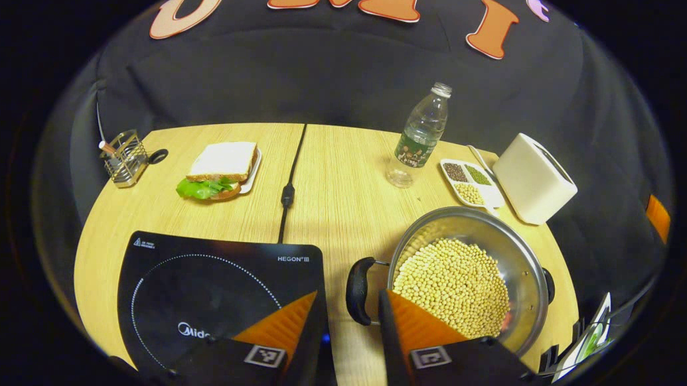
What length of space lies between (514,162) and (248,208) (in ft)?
2.077

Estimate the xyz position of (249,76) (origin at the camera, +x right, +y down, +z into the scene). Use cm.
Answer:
(-23.1, -32.6, 40.4)

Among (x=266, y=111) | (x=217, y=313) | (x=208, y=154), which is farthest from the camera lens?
(x=266, y=111)

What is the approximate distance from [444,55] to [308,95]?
1.206 ft

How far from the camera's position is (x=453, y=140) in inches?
23.98

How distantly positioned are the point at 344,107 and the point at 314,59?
6.58 inches

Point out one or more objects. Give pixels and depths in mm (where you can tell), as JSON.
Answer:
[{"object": "wooden table", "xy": [351, 200], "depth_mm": 350}, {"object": "black cord", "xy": [288, 193]}, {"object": "water bottle", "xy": [419, 135]}, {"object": "plate", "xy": [251, 176], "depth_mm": 329}, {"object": "black induction cooktop", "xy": [205, 280], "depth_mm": 162}, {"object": "wire holder", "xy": [123, 158]}]

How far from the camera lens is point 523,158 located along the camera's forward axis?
0.392 meters

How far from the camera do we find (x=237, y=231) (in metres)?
0.262

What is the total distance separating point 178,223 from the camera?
0.244 metres

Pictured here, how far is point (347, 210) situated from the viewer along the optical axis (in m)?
0.332

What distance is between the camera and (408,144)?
13.21 inches

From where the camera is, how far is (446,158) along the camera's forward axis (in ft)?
1.726

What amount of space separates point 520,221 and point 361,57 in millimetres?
599

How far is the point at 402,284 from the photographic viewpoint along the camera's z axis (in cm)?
24.2

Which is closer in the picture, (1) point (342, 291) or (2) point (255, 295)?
(2) point (255, 295)

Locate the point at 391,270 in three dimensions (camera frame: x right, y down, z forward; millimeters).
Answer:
(46, 85, 186)

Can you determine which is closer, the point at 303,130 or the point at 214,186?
the point at 214,186
